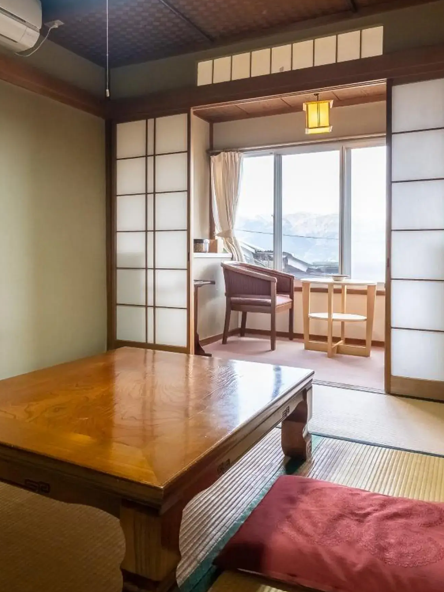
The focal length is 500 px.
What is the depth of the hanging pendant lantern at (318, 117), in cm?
448.8
